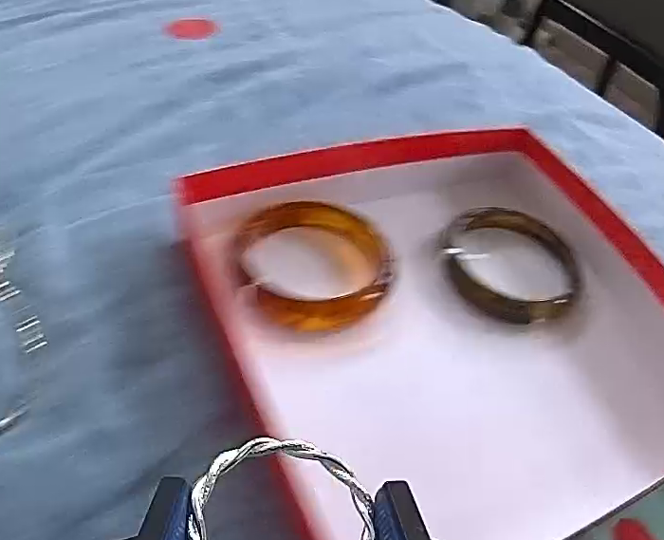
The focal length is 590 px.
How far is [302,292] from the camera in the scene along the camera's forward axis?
0.861 feet

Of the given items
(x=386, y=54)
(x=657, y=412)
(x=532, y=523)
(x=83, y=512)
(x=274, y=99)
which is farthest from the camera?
(x=386, y=54)

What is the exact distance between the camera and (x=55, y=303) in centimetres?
23.3

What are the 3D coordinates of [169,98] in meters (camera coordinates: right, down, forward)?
(-0.106, -0.117, 0.368)

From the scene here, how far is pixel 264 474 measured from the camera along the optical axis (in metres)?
0.20

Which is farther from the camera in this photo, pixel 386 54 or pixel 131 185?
pixel 386 54

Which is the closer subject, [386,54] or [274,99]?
[274,99]

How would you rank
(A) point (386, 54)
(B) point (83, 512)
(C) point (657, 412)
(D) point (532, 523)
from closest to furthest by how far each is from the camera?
(B) point (83, 512) < (D) point (532, 523) < (C) point (657, 412) < (A) point (386, 54)

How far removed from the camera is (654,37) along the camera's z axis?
0.88 m

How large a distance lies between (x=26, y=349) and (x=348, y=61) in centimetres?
31.7

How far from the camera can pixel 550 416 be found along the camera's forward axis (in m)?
0.23

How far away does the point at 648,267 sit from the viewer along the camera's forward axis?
0.26 metres

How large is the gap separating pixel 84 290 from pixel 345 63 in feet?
0.90

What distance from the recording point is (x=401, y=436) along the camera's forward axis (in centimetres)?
22.0

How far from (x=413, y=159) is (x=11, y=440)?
233 mm

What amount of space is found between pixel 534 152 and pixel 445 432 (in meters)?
0.18

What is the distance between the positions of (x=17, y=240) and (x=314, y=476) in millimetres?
184

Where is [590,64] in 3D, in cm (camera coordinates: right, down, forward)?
(84.8, -69.0, 169.9)

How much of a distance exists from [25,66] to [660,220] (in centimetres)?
47.5

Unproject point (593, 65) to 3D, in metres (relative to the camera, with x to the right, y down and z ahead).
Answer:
(0.856, -0.684, 1.696)

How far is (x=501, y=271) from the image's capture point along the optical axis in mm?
286

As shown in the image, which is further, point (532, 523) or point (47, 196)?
point (47, 196)

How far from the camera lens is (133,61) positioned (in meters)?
0.41
